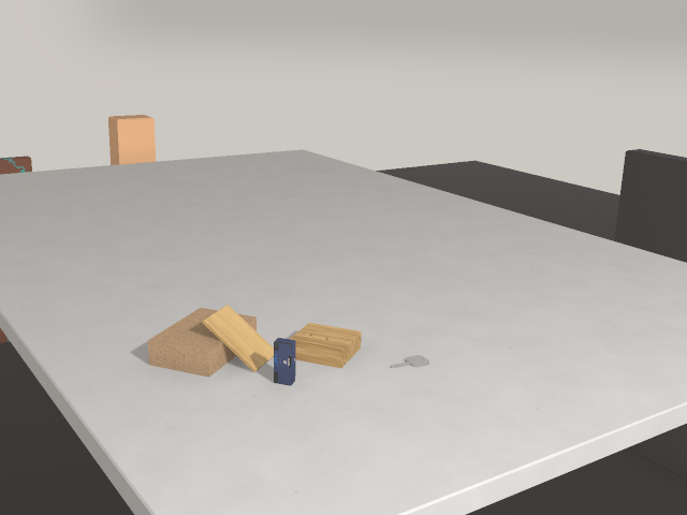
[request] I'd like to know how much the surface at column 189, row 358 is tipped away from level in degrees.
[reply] 90°
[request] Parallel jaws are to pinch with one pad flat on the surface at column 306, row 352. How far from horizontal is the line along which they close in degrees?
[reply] 0°
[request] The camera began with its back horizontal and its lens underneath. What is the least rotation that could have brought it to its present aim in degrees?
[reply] 73°
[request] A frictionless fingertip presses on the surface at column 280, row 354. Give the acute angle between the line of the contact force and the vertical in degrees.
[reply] 90°
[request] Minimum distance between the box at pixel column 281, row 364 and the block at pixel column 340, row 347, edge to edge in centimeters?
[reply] 5.8 cm
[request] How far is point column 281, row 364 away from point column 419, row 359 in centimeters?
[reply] 18.8 cm
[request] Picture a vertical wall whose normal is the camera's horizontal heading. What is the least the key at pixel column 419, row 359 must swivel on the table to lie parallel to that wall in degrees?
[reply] 30°
